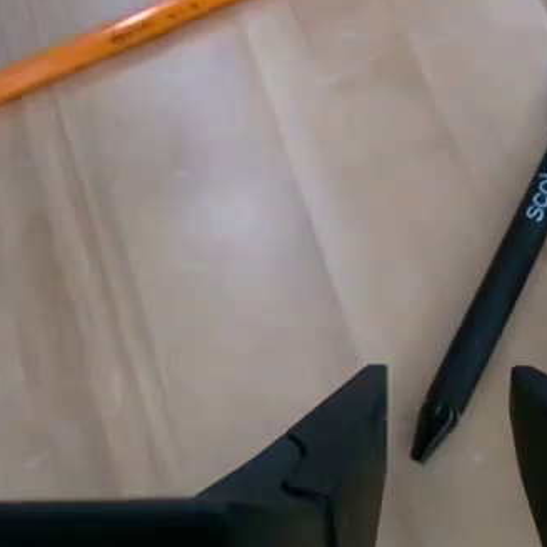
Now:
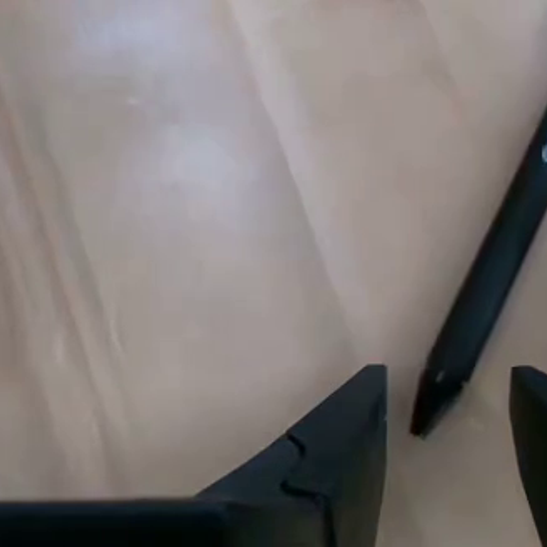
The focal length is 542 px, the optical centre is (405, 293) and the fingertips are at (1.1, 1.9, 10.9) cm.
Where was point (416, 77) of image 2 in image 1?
[423, 151]
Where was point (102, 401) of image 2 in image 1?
[153, 433]
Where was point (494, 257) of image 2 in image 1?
[488, 299]
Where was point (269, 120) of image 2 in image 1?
[297, 187]
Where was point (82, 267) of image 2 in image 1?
[138, 314]
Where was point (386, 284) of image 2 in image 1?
[393, 326]
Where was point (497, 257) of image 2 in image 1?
[492, 299]
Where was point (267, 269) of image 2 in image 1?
[292, 312]
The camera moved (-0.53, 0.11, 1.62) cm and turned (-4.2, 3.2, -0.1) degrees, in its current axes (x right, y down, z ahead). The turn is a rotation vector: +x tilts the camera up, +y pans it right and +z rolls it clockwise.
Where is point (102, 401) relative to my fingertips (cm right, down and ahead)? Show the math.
Same point in image 1: (153, 433)
Lens distortion: small, but there's too little parallax to triangulate reliably
Depth by eye ≈ 10.9 cm
Right of the camera = (x - centre x) · depth / focal length = (102 - 405) · 10.9 / 542 = -6.1 cm
Down from the camera = (y - centre y) · depth / focal length = (401 - 293) · 10.9 / 542 = 2.2 cm
From the fingertips = (right, down, depth) - fingertips = (-6.1, 2.2, 10.9) - (1.1, 1.9, 10.9) = (-7.2, 0.3, 0.0) cm
If I closed now, would that point be between the fingertips? no
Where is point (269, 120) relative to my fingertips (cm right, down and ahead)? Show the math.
Same point in image 1: (297, 187)
Lens distortion: small
Without the rotation = (297, 187) rotated by (4.2, -3.2, 0.1) degrees = (263, 143)
Parallax in y = 143 - 120 = 23 px
Pixels from centre = 143 - 293 = -150 px
Depth = (focal length · move down - pixels from centre · move ahead) / parallax = (542 · 0.11 - (-150) · 1.62) / 23 = (59.62 - (-243)) / 23 = 302.62 / 23 = 13.2 cm
Right of the camera = (x - centre x) · depth / focal length = (269 - 405) · 13.2 / 542 = -3.3 cm
Down from the camera = (y - centre y) · depth / focal length = (120 - 293) · 13.2 / 542 = -4.2 cm
From the fingertips = (right, down, depth) - fingertips = (-3.3, -4.2, 13.2) - (1.1, 1.9, 10.9) = (-4.4, -6.1, 2.3) cm
If I closed now, would that point be between the fingertips? no
